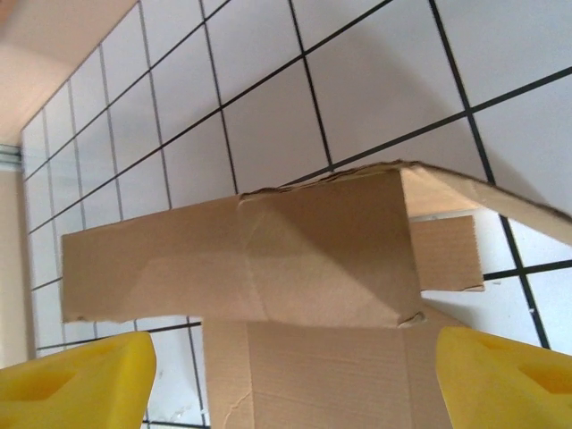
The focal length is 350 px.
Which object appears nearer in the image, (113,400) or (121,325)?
(113,400)

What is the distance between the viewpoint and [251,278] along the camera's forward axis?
0.415 feet

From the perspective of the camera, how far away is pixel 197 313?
0.141m

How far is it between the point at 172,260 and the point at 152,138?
0.310m

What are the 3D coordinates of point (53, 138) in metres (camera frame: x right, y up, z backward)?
(-0.384, 0.131, -0.577)

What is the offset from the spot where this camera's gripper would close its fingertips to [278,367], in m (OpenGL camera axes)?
(-0.008, -0.092, -0.204)

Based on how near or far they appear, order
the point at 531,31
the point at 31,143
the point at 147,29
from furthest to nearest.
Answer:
the point at 31,143 → the point at 147,29 → the point at 531,31

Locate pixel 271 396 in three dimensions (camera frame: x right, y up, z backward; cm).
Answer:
(-1.2, -15.2, -30.0)

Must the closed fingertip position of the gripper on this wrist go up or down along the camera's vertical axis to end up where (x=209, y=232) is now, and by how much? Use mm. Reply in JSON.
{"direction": "up", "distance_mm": 29}

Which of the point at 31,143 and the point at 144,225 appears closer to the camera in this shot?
the point at 144,225

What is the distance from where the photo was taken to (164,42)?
404 mm

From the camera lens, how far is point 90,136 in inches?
19.75

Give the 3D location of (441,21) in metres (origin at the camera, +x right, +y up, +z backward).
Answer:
(0.102, 0.128, -0.228)

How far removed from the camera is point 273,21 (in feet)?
1.020

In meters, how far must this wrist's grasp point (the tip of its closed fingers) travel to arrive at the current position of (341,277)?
0.029

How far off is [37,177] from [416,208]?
64.7 cm

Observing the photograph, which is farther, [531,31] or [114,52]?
[114,52]

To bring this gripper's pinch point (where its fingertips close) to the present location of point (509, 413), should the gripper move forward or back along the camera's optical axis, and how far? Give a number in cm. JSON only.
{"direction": "back", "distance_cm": 3.0}

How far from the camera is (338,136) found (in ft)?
0.888

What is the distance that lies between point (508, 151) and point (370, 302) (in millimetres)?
156

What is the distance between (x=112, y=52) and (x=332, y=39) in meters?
0.345

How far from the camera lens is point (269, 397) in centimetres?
30.1

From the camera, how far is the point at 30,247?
0.622 meters

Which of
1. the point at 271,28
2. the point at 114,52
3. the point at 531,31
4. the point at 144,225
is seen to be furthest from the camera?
the point at 114,52

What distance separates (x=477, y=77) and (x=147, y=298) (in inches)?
8.85

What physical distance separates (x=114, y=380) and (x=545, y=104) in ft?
0.784

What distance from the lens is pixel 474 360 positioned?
0.075 m
